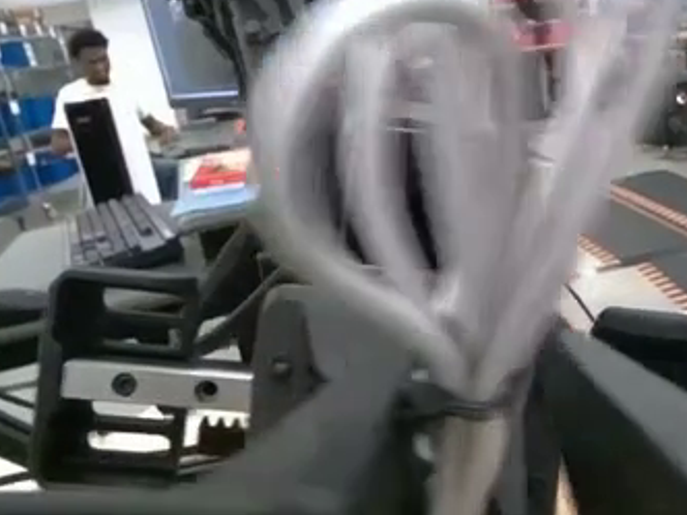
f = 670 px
Between the person near (137,133) and the spot at (497,497), which is further from where the shot was taken? Answer: The person near (137,133)
Q: distance between the spot at (1,358) and the person near (137,133)? Answer: Roughly 0.971 meters
how far away is the spot at (1,358) from the camera in this shot Answer: Roughly 0.851 meters
need distance the spot at (497,497) to the spot at (251,17) Answer: Roughly 0.321 meters
distance camera the spot at (85,303) Answer: Roughly 0.191 meters
If I'm looking through this camera, how far away is the spot at (251,17)? Answer: Roughly 0.372 meters
how far away is the spot at (611,464) from the camera in this shot Answer: Roughly 0.081 meters
